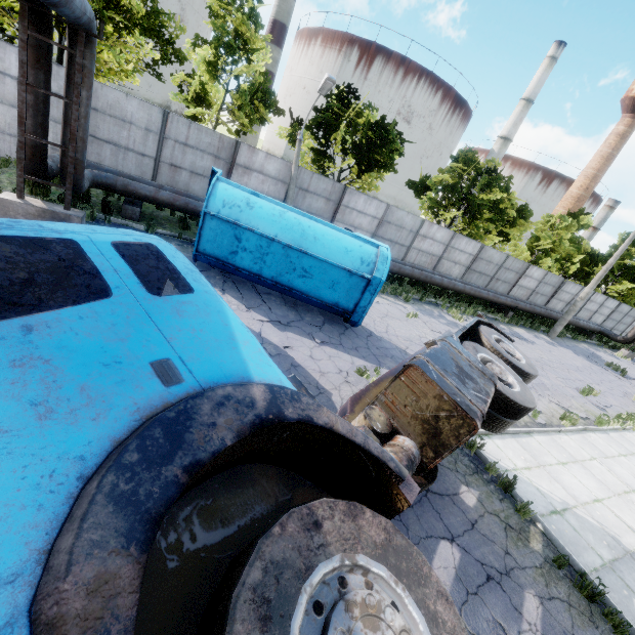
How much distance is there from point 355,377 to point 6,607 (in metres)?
7.81

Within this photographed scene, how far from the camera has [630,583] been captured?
6131 millimetres

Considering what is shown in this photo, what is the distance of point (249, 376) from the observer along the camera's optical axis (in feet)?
6.61

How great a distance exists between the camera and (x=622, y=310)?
1386 inches

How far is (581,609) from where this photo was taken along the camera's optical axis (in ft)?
17.1

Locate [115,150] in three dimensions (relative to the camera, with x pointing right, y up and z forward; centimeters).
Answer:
(-798, 661, 1274)

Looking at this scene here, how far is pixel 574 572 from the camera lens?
229 inches

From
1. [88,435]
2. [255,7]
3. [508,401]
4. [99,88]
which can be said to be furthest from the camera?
[255,7]

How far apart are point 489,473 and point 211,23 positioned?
70.2ft

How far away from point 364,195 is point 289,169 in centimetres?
439

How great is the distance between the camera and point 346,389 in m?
7.86

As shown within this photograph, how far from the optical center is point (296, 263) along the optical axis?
9.68m

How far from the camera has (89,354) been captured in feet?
5.15

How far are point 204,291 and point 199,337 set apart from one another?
1.73ft

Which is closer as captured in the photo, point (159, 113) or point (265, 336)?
point (265, 336)

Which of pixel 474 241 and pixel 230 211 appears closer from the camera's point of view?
pixel 230 211

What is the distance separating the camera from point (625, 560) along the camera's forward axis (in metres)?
6.60

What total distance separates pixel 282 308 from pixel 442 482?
6.23 metres

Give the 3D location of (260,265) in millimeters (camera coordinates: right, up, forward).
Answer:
(-1709, 1557, 9787)

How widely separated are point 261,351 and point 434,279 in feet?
59.1

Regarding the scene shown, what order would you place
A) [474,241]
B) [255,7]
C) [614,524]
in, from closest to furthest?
1. [614,524]
2. [255,7]
3. [474,241]

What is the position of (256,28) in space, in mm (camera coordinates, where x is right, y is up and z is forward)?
(-3100, 14699, 16410)

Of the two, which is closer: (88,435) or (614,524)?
(88,435)
